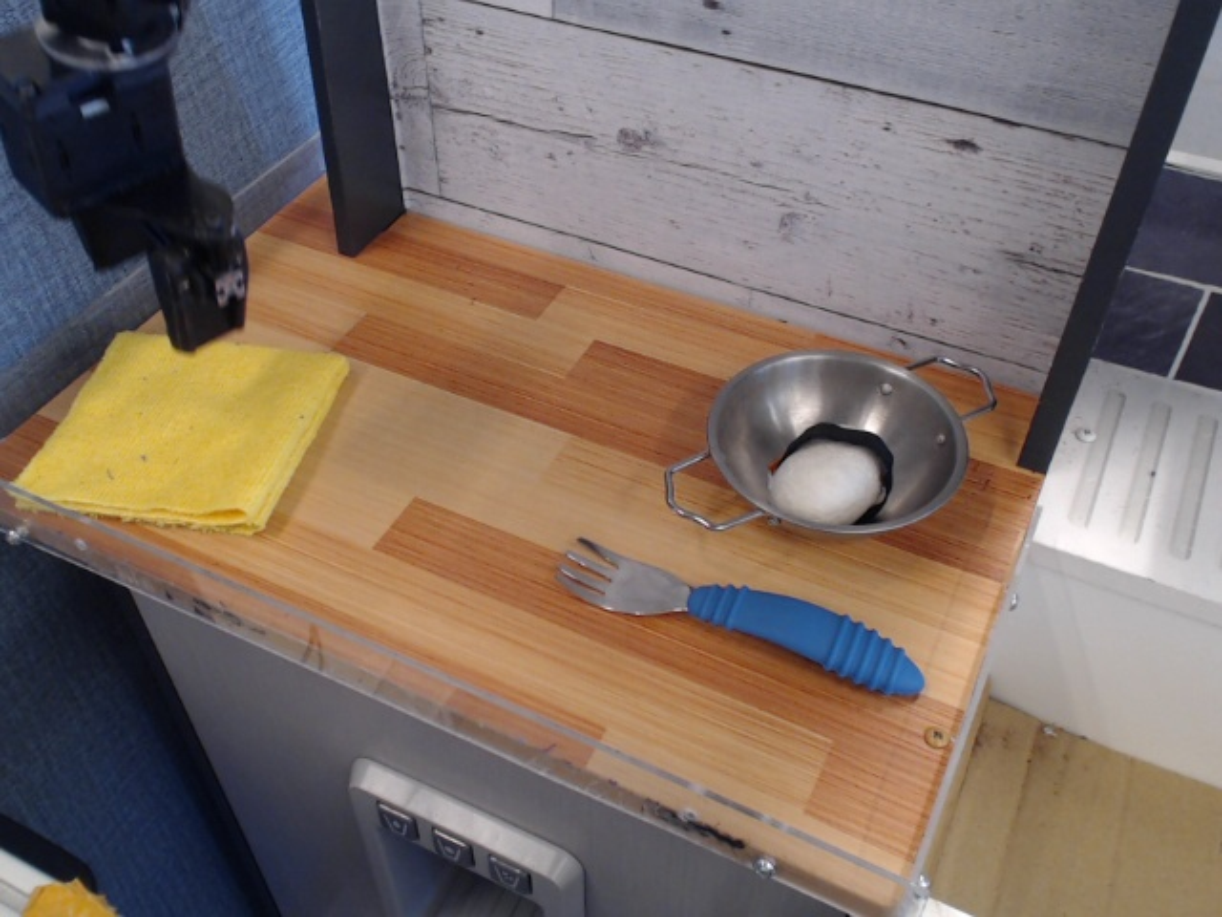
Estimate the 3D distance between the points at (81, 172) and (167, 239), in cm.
3.7
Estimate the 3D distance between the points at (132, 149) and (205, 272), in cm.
4.3
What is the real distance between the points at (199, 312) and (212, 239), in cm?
5.1
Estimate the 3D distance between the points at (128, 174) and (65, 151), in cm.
2.4
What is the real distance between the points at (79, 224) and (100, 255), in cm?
1.7
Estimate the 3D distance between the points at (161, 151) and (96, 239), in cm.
7.2
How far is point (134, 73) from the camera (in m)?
0.341
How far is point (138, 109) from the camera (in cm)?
35.6
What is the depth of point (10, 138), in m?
0.351
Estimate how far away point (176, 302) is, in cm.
38.4
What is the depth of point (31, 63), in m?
0.335
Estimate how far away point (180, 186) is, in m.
0.375
